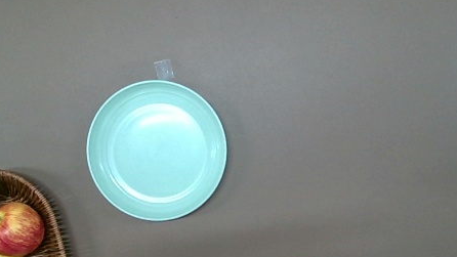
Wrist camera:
Operator: How much is the width of the mint-green plate? Use millimeters. No need to be exact.
Robot: I'd say 197 mm.
